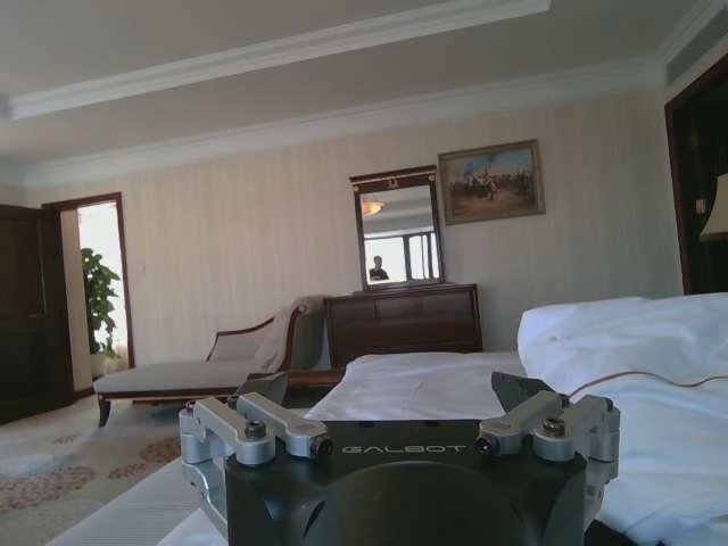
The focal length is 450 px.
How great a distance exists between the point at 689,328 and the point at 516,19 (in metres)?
2.79

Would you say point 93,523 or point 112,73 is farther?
point 112,73

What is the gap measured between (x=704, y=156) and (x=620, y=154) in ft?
1.76

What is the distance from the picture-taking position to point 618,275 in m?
3.47

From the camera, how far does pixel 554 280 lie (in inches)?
140.36

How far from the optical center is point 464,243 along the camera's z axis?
3706 millimetres

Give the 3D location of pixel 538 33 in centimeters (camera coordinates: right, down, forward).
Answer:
(114.7, -161.3, 292.7)

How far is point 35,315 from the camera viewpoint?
4.25m

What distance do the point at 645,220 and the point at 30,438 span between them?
5002 mm

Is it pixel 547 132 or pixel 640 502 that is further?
pixel 547 132

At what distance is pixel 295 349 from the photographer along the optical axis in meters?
3.28

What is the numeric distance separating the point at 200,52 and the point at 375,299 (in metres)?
2.07

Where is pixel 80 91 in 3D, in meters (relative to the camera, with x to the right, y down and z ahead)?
(-2.072, -1.360, 3.237)

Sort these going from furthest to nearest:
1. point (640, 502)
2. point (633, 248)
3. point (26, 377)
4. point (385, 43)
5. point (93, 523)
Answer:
point (26, 377) > point (633, 248) > point (385, 43) > point (93, 523) > point (640, 502)

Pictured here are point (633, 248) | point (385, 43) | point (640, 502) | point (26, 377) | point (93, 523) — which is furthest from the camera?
point (26, 377)

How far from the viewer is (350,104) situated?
374.8 cm

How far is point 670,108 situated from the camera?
3272mm

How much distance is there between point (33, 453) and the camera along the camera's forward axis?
3025 millimetres

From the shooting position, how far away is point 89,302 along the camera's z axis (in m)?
4.70

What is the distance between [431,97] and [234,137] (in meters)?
1.80

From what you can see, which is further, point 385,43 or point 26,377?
point 26,377

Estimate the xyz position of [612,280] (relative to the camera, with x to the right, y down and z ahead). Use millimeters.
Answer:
(1939, 18, 3478)

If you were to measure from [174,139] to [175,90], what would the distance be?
99.5 centimetres
